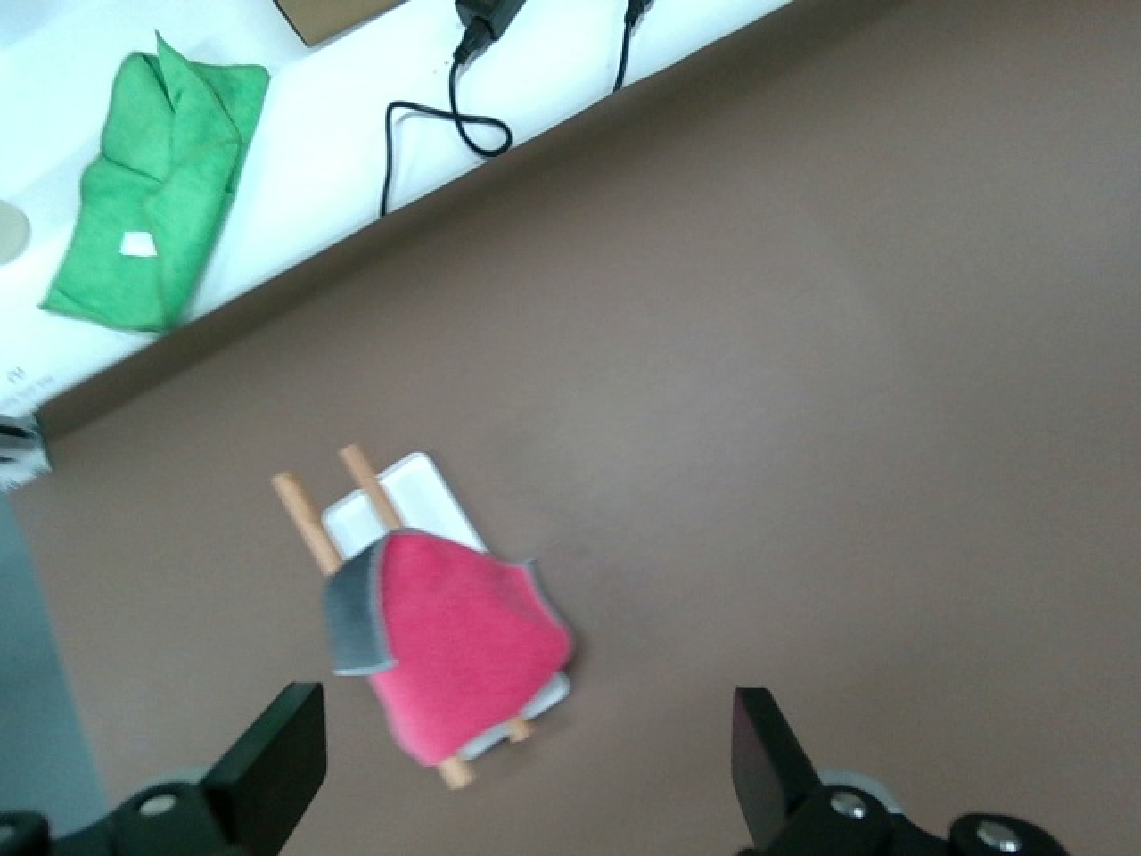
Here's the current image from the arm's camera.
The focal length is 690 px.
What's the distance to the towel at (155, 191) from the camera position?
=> Around 63.0cm.
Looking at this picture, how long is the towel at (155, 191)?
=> Around 26.0cm.
